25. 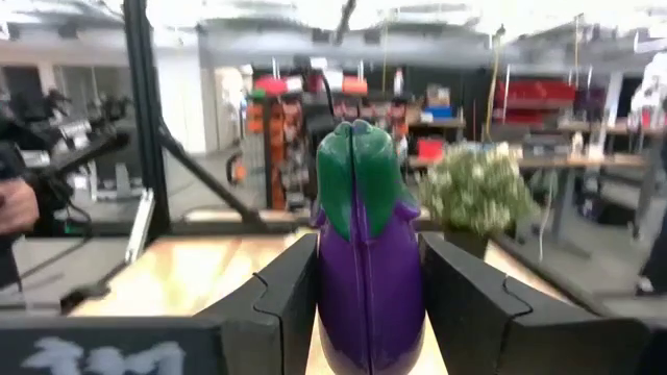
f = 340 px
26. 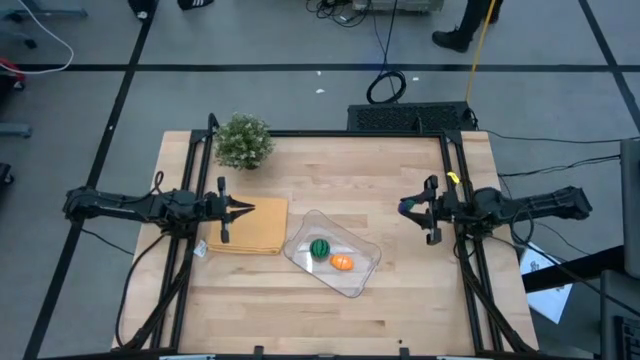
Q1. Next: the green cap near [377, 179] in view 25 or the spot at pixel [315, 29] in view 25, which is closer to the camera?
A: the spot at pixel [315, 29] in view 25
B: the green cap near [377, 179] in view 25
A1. B: the green cap near [377, 179] in view 25

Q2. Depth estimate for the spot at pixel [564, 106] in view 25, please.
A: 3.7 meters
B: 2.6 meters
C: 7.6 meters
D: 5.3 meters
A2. A: 3.7 meters

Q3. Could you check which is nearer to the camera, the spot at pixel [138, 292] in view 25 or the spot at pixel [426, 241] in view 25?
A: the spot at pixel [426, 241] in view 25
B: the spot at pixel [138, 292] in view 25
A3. A: the spot at pixel [426, 241] in view 25

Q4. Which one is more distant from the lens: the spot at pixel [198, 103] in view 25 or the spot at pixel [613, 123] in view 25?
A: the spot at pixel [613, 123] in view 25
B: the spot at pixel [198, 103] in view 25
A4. B: the spot at pixel [198, 103] in view 25

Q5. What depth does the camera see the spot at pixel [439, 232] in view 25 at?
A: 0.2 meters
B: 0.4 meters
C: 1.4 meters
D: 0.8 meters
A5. D: 0.8 meters

